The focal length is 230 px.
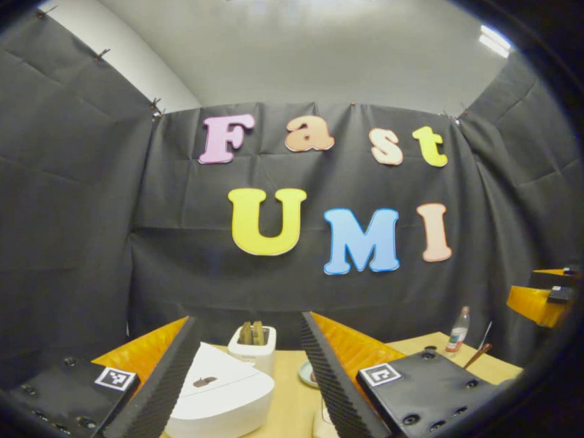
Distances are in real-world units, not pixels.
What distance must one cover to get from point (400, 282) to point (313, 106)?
3.846 feet

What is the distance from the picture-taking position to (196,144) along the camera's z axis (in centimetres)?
118.4

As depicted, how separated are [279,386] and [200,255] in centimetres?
72.6

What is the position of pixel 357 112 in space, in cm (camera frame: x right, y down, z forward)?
(42.4, -71.1, 121.2)

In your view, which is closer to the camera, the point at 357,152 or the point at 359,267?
the point at 359,267

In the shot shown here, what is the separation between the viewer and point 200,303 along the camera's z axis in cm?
91.9

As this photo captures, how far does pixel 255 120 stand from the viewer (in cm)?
122.4

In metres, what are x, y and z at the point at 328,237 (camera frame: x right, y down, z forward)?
(0.166, 0.094, 1.017)

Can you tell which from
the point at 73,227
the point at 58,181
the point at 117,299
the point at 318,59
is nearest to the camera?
the point at 58,181

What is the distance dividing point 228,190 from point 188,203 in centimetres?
22.1

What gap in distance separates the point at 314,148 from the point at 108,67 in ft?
4.202

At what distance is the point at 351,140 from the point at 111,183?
1260 mm

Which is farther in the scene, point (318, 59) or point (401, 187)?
point (318, 59)

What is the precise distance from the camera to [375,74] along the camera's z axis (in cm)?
195.3

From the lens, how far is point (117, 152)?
0.862 metres

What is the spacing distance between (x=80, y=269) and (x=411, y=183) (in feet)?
5.178

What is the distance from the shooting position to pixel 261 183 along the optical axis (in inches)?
43.26

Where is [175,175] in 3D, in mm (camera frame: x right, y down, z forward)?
(-630, -280, 1123)

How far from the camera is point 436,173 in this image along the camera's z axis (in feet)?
3.385

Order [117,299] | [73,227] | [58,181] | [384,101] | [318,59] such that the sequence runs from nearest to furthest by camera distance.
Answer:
[58,181]
[73,227]
[117,299]
[318,59]
[384,101]

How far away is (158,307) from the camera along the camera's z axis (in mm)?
893

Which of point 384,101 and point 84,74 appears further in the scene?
point 384,101

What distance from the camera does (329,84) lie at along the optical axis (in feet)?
7.349
